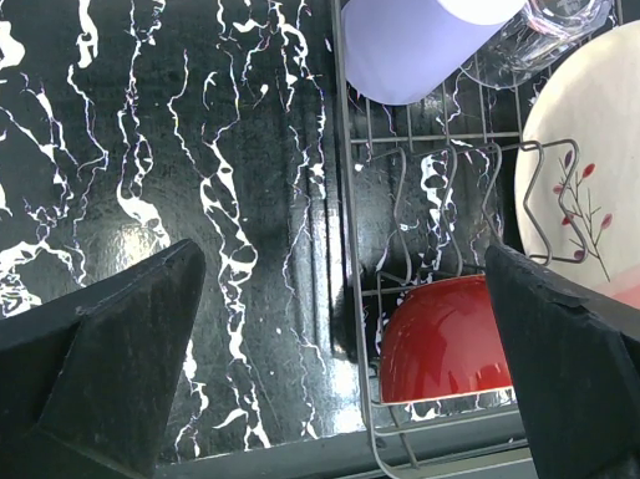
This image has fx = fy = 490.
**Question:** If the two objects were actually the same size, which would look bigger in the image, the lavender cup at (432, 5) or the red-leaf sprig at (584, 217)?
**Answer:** the lavender cup

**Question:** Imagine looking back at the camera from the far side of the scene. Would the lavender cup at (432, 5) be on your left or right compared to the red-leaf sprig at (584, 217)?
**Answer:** right

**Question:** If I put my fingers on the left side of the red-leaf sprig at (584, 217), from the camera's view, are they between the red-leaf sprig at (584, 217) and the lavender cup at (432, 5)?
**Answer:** yes

